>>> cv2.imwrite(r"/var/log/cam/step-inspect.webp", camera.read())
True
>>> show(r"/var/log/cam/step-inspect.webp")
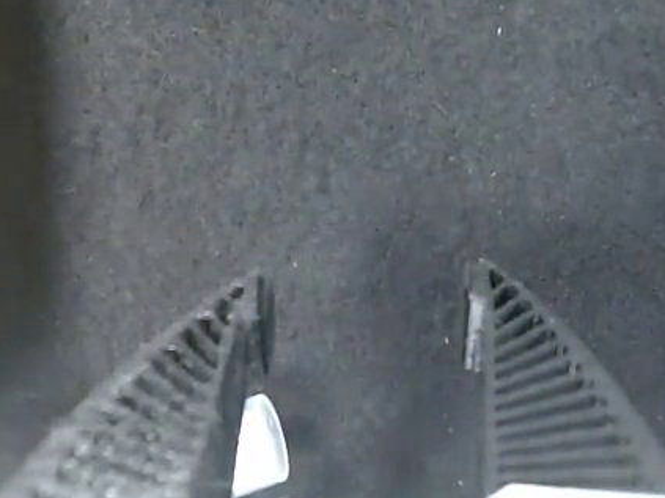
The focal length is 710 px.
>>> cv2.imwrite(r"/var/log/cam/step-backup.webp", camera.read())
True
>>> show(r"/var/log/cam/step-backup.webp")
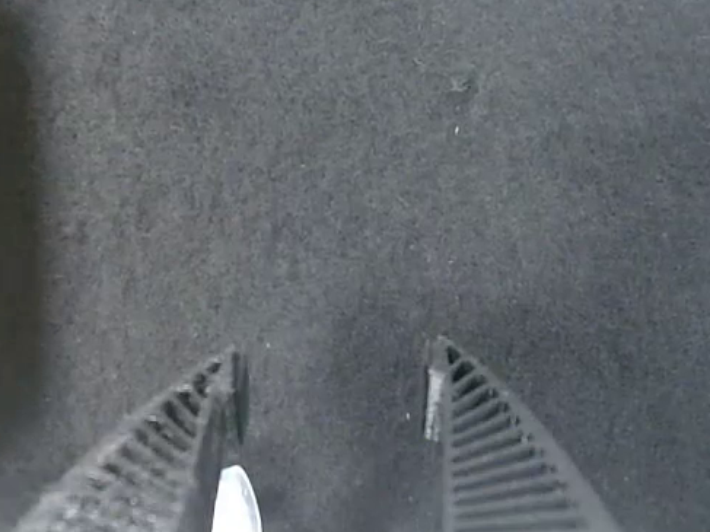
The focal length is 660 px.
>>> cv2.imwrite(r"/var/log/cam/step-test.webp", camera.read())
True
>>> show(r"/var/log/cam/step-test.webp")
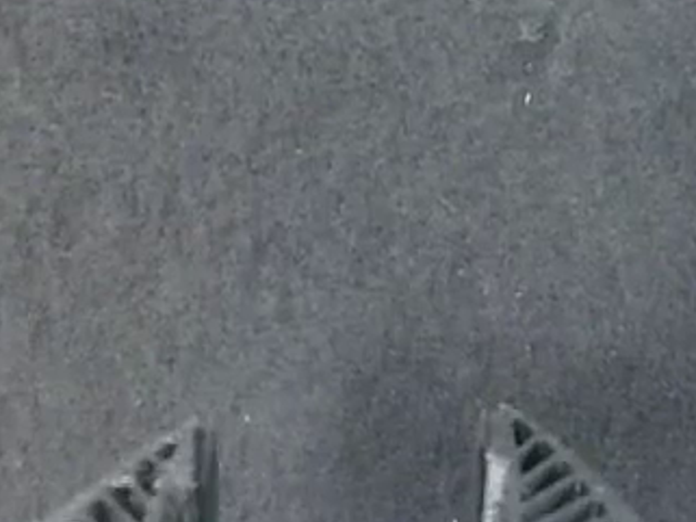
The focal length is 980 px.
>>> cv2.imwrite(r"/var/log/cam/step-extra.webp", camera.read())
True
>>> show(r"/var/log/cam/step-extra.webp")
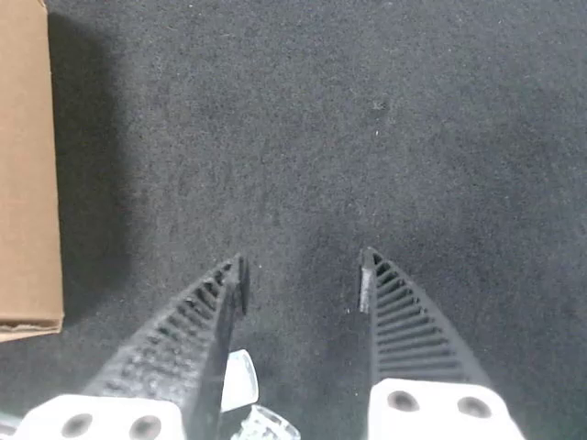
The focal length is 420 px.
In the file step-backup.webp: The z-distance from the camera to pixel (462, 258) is 18 centimetres.
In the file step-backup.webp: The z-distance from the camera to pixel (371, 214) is 18 centimetres.
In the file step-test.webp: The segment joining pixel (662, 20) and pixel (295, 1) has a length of 7 centimetres.
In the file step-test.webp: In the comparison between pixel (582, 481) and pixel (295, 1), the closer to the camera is pixel (582, 481).
